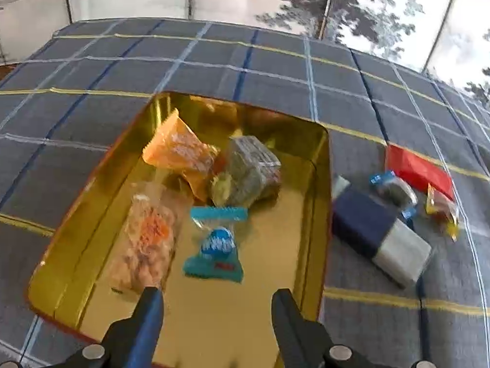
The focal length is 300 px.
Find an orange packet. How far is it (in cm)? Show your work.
Pixel: (180, 151)
Endpoints: (155, 131), (211, 169)
Size in pixels = √((211 − 155)² + (169 − 131)²) = 68 px
Real size ≈ 6.1 cm
Distance = focal length × real size / size in pixels = 300 × 6.1 / 68 = 26.9 cm
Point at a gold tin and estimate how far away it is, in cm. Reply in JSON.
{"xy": [323, 220], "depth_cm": 21.5}
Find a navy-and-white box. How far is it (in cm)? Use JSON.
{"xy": [378, 237], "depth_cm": 23.4}
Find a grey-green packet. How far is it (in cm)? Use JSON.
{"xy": [251, 171], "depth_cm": 21.3}
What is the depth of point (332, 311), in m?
0.210
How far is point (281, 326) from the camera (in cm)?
9.9
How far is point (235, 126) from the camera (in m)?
0.296
